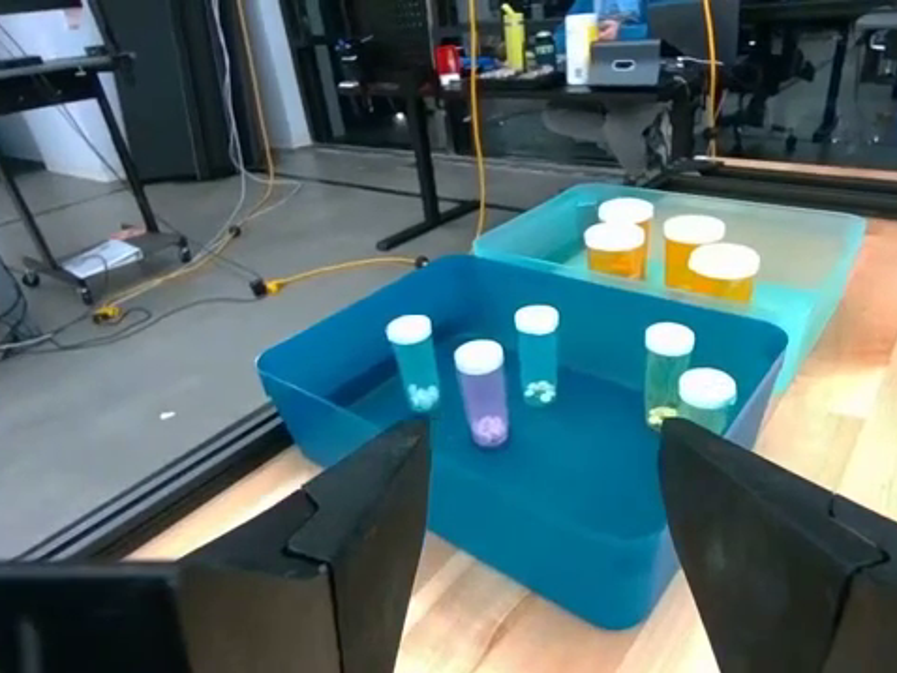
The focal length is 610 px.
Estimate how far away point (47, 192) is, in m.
4.37
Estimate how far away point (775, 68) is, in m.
3.35
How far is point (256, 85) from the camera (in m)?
4.81
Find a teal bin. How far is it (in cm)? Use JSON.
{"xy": [571, 553], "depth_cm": 24.2}
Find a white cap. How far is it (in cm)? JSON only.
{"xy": [479, 355], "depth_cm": 34.5}
